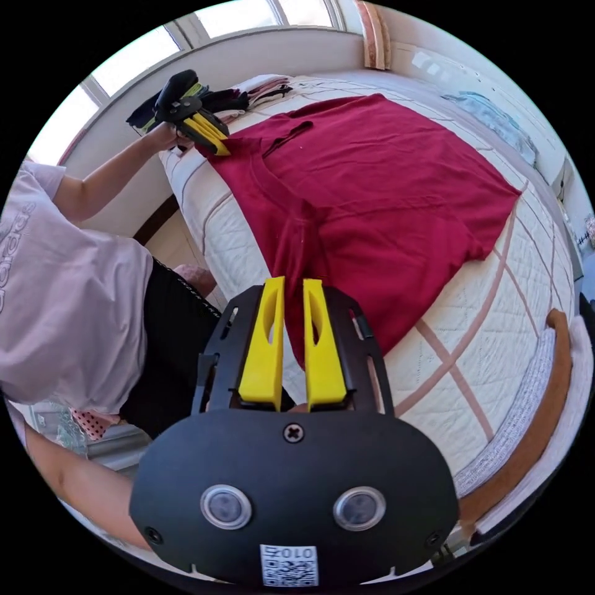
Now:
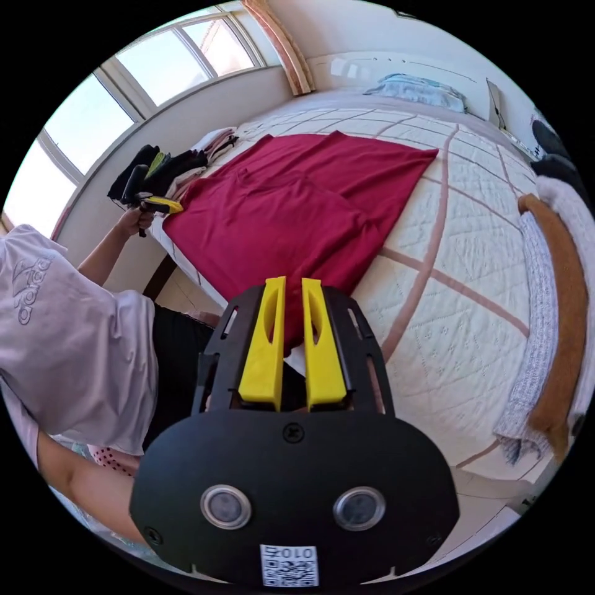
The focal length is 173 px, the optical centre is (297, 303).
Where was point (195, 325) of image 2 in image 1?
[192, 297]
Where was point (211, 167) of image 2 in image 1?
[251, 112]
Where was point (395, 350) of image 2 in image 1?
hidden
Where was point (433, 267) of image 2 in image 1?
[455, 362]
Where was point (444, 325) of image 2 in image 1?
[434, 417]
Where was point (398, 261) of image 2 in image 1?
[430, 345]
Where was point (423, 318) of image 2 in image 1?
[422, 407]
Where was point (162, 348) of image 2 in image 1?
[152, 318]
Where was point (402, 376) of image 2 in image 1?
hidden
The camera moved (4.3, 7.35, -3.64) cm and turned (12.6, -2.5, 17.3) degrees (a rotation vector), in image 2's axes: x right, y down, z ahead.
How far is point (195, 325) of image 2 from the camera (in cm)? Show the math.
In image 1: (192, 297)
Lens distortion: too large to triangulate
Depth by eye ≈ 34.2 cm
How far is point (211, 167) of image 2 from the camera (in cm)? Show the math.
In image 1: (251, 112)
Lens distortion: too large to triangulate
Depth by eye ≈ 50.1 cm
